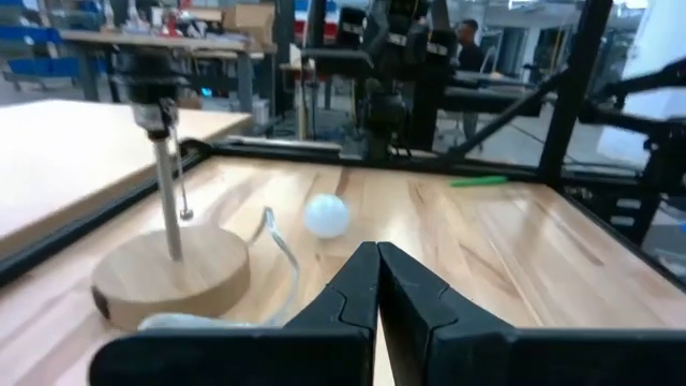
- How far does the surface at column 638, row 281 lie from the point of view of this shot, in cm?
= 41.6
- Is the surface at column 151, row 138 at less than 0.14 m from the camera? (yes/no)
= no
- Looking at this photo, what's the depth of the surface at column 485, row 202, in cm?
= 61.9
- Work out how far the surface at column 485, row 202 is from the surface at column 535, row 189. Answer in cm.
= 15.7
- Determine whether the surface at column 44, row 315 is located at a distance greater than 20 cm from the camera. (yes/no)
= yes
